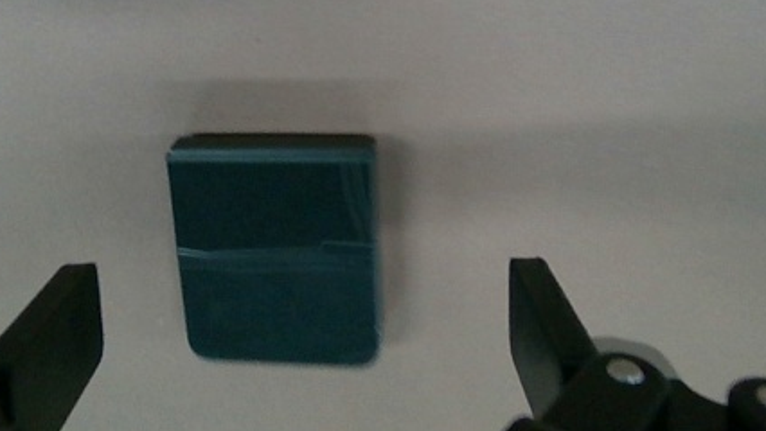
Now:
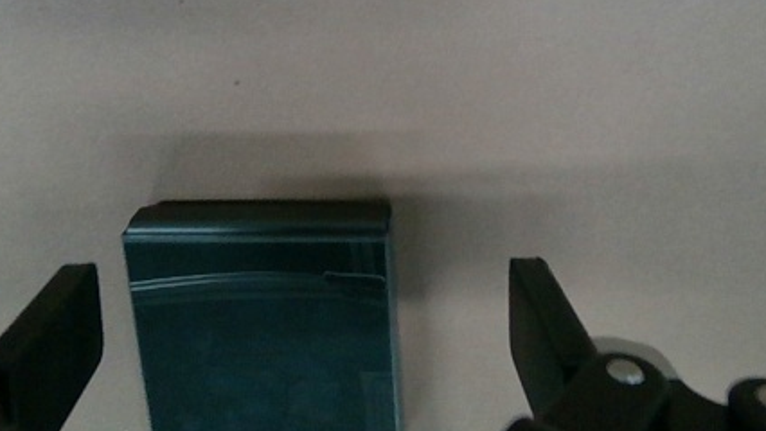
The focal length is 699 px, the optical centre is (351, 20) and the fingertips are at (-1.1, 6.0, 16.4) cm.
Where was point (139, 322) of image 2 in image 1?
[177, 228]
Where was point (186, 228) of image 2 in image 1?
[216, 152]
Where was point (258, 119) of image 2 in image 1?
[275, 69]
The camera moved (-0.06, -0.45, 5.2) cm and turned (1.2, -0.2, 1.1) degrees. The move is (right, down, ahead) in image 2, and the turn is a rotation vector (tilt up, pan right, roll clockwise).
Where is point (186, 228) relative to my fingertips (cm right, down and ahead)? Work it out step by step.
In image 1: (216, 152)
Lens distortion: small
Corrected for the turn = (216, 152) rotated by (-1.2, 0.2, -1.1) degrees = (221, 170)
Parallax in y = 170 − 228 = -58 px
Pixels from centre = 170 − 20 = 150 px
Depth = (focal length × move down − pixels from centre × move ahead) / parallax = (699 × (-0.45) − 150 × 5.2) / (-58) = (-314.55 − 780) / (-58) = -1094.55 / (-58) = 18.9 cm
Right of the camera = (x − centre x) × depth / focal length = (186 − 351) × 18.9 / 699 = -4.5 cm
Down from the camera = (y − centre y) × depth / focal length = (228 − 20) × 18.9 / 699 = 5.6 cm
From the fingertips = (right, down, depth) − fingertips = (-4.5, 5.6, 18.9) − (-1.1, 6.0, 16.4) = (-3.4, -0.4, 2.5) cm
Is that point where the fingertips would close? no
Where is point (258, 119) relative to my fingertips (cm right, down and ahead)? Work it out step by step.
In image 1: (275, 69)
Lens distortion: small
Corrected for the turn = (275, 69) rotated by (-1.2, 0.2, -1.1) degrees = (278, 85)
Parallax in y = 85 − 119 = -34 px
Pixels from centre = 85 − 20 = 65 px
Depth = (focal length × move down − pixels from centre × move ahead) / parallax = (699 × (-0.45) − 65 × 5.2) / (-34) = (-314.55 − 338) / (-34) = -652.55 / (-34) = 19.2 cm
Right of the camera = (x − centre x) × depth / focal length = (258 − 351) × 19.2 / 699 = -2.6 cm
Down from the camera = (y − centre y) × depth / focal length = (119 − 20) × 19.2 / 699 = 2.7 cm
From the fingertips = (right, down, depth) − fingertips = (-2.6, 2.7, 19.2) − (-1.1, 6.0, 16.4) = (-1.5, -3.3, 2.8) cm
Is that point where the fingertips would close? no
